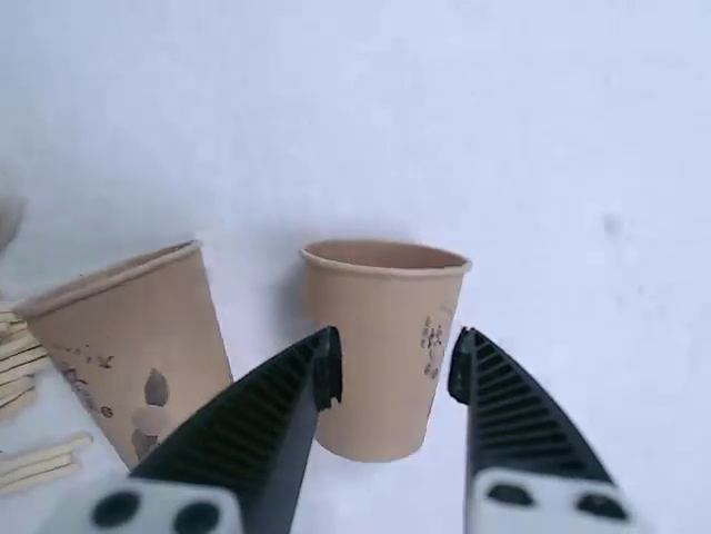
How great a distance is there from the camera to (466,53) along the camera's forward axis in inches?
10.15

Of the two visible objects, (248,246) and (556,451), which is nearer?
(556,451)

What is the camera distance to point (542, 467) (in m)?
0.08

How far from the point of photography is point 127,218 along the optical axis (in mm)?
249

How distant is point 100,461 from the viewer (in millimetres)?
253

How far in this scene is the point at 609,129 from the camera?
10.41 inches

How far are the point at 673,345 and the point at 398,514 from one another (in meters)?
0.17

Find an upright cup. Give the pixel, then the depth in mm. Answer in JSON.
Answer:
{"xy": [383, 288], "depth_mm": 186}

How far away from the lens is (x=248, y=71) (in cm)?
25.1

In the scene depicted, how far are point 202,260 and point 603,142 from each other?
21.6 cm

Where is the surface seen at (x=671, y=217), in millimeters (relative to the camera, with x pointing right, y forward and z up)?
(163, 268, 26)

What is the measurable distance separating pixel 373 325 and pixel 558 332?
12.6 centimetres

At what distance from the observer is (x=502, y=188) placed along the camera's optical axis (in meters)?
0.26

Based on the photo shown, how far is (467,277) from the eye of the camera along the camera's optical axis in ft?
0.86

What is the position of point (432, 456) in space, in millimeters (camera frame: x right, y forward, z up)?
(35, 268, -101)

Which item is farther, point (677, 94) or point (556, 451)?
point (677, 94)

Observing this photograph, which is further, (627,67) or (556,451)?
(627,67)

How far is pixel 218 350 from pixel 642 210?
0.23 m
